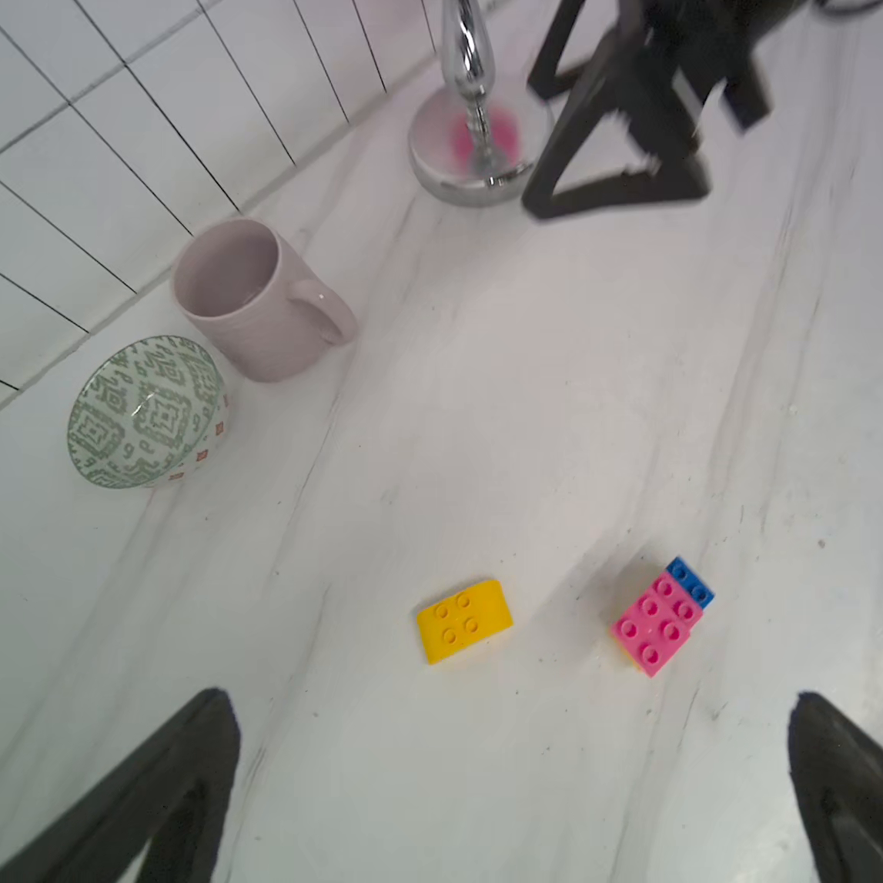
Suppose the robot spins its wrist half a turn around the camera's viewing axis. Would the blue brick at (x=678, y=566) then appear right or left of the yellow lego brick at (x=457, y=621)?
Left
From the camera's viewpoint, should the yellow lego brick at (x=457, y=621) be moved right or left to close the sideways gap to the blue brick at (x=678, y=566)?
Right
